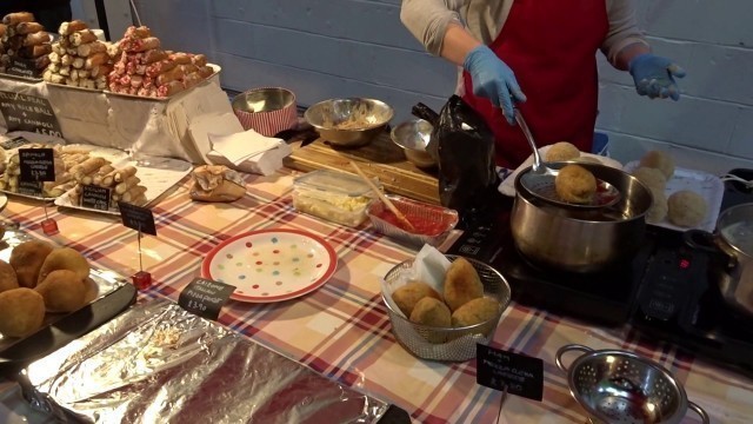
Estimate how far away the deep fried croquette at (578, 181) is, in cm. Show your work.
Opposite edges: (554, 183), (597, 183)
Real span ≈ 8.2 cm
Span in pixels = 597 − 554 = 43 px
Focal length ≈ 620 px
Distance = focal length × real span ÷ span in pixels = 620 × 8.2 ÷ 43 = 118.2 cm
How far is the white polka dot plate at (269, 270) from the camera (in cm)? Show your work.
Opposite edges: (201, 270), (338, 259)
Real span ≈ 31.3 cm
Span in pixels = √((338 − 201)² + (270 − 259)²) = 137 px
Distance = focal length × real span ÷ span in pixels = 620 × 31.3 ÷ 137 = 141.6 cm
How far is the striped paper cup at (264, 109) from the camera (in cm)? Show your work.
Opposite edges: (232, 108), (297, 108)
Real span ≈ 22.9 cm
Span in pixels = 297 − 232 = 65 px
Distance = focal length × real span ÷ span in pixels = 620 × 22.9 ÷ 65 = 218.4 cm
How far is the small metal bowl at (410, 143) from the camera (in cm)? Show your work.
Opposite edges: (421, 119), (421, 168)
Real span ≈ 15.3 cm
Span in pixels = 168 − 119 = 49 px
Distance = focal length × real span ÷ span in pixels = 620 × 15.3 ÷ 49 = 193.6 cm
